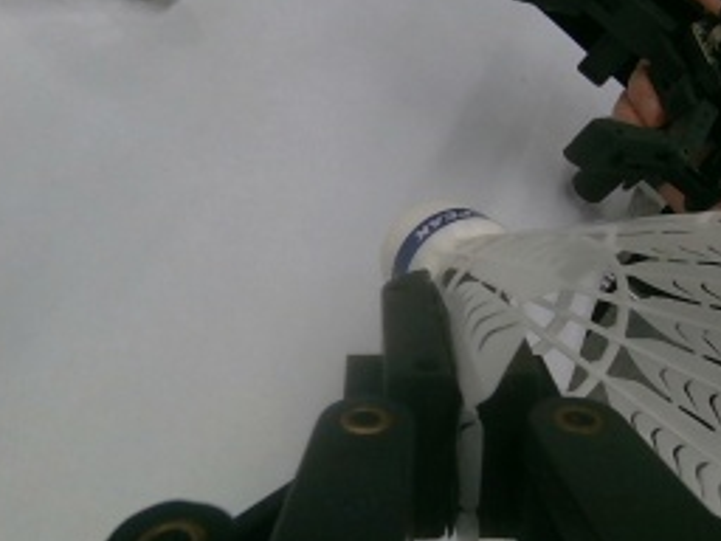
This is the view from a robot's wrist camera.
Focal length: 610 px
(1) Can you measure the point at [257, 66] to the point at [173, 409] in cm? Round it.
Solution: about 18 centimeters
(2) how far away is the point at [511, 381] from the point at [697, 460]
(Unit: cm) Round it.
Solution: about 8 centimeters
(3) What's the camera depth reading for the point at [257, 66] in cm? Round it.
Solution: about 32 centimeters
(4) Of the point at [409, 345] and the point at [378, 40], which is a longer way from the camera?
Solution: the point at [378, 40]
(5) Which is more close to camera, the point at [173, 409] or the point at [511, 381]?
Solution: the point at [511, 381]
